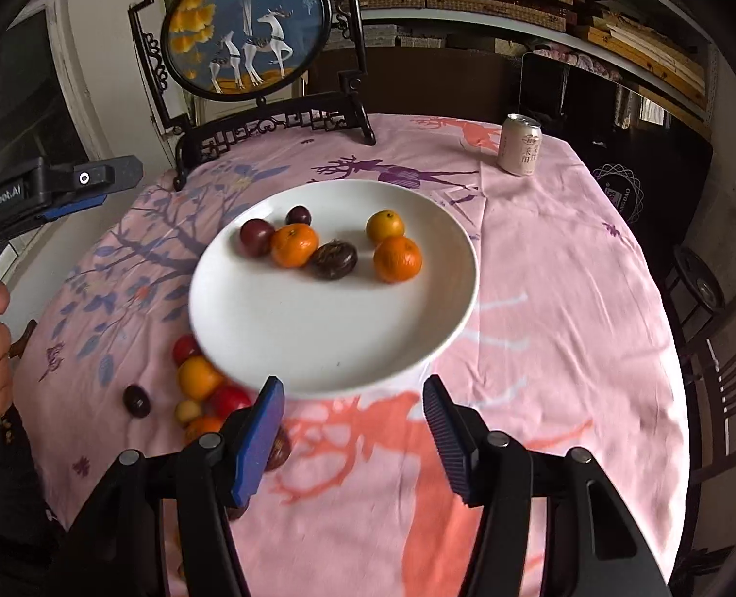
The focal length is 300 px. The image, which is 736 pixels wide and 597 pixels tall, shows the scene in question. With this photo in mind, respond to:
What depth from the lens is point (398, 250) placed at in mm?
239

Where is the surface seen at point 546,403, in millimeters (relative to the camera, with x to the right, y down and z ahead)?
(136, 78, 186)

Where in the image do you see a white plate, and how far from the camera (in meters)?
(311,330), 0.238 meters

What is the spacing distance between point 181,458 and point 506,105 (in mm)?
1234

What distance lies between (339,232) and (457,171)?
213 mm

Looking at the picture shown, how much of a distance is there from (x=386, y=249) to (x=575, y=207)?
0.983ft

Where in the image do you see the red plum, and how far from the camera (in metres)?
(256,238), 0.272 metres

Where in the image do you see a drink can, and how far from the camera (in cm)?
[519,144], 35.6 cm

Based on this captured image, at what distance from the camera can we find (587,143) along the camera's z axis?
1.689 meters

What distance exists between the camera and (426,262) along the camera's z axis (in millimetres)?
272

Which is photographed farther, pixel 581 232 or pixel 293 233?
pixel 581 232

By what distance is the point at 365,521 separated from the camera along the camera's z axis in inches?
5.91

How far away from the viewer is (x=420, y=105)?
965mm

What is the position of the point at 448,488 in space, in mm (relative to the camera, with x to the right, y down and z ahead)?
(53, 121, 159)

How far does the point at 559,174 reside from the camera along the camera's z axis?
1.300 feet

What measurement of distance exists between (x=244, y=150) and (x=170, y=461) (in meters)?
0.604

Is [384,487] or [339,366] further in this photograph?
[339,366]

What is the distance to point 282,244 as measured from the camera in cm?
26.0

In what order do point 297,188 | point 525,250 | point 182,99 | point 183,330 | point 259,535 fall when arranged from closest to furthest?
1. point 259,535
2. point 183,330
3. point 525,250
4. point 297,188
5. point 182,99

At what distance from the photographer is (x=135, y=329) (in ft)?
0.830
